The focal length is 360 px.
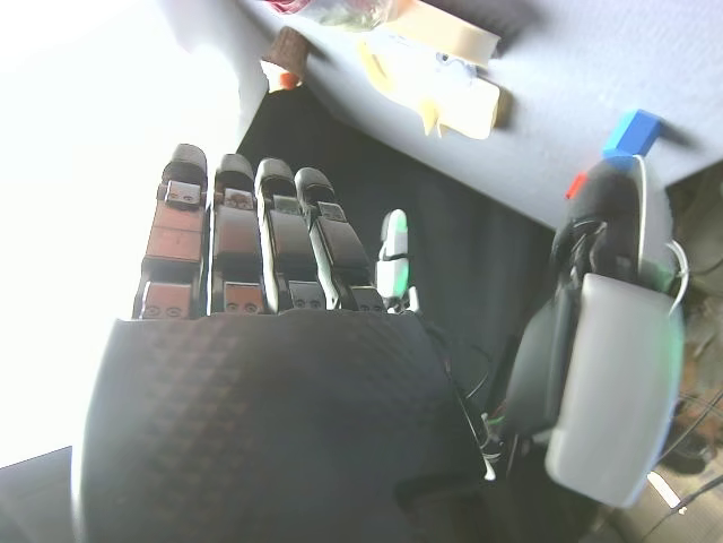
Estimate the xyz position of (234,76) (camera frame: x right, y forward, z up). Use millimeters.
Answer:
(-214, 581, 355)

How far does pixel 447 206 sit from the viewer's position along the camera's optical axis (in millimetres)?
879

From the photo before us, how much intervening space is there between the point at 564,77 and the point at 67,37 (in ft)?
1.849

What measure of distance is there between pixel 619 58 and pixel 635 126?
58mm

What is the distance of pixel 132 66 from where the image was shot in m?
0.474

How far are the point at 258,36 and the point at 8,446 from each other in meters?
0.749

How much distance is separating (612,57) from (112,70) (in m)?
0.574

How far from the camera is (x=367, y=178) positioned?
2.835 ft

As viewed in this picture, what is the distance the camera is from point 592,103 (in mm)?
314

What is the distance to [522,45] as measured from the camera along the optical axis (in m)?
0.298

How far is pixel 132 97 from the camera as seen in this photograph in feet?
1.601

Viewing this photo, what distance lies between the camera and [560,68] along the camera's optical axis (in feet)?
0.974

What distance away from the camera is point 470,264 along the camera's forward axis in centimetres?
88.0

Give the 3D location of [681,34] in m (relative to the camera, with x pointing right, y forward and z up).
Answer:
(0.197, 0.205, 0.159)

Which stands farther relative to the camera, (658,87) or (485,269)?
(485,269)

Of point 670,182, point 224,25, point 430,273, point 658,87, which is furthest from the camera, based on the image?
point 430,273

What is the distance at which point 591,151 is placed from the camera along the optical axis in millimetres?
392

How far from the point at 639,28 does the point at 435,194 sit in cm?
66.1

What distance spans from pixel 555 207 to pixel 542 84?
14.16 inches

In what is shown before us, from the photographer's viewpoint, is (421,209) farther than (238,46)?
Yes

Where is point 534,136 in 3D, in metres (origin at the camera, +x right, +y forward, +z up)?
(0.211, 0.435, 0.191)

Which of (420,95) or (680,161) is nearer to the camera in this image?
(680,161)

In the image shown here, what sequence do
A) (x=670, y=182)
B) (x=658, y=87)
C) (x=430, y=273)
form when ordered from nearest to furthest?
1. (x=658, y=87)
2. (x=670, y=182)
3. (x=430, y=273)
